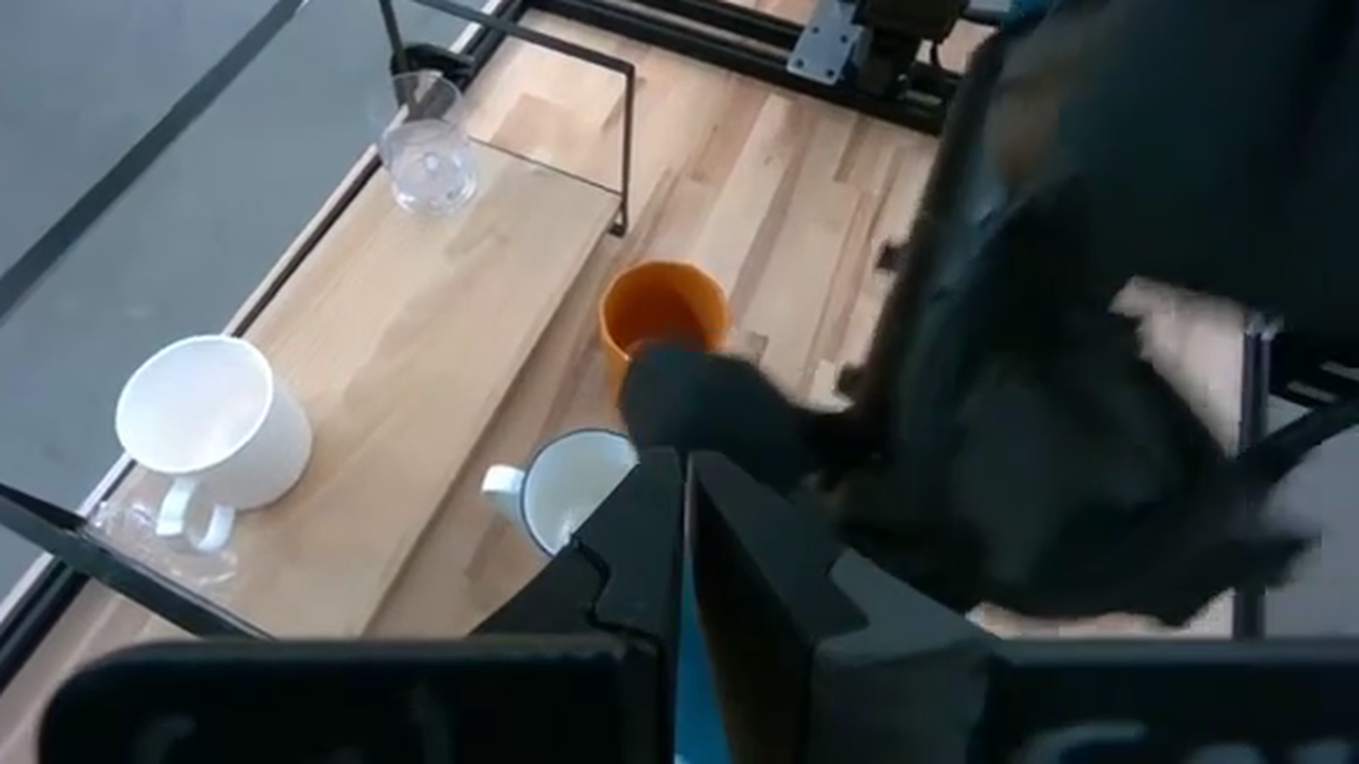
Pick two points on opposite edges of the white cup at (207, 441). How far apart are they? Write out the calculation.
Physical span ≈ 10.8 cm
Edges: (148, 359), (255, 507)
Apparent span = √((255 − 148)² + (507 − 359)²) = 183 px
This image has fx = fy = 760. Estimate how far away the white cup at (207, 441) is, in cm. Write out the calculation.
Distance = focal length × physical span ÷ apparent span = 760 × 10.8 ÷ 183 = 44.9 cm
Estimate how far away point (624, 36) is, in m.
0.78
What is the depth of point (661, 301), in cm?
56.1
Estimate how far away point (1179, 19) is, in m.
0.12
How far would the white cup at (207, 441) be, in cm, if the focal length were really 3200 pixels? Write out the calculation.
Distance = focal length × physical span ÷ apparent span = 3200 × 10.8 ÷ 183 = 188.9 cm
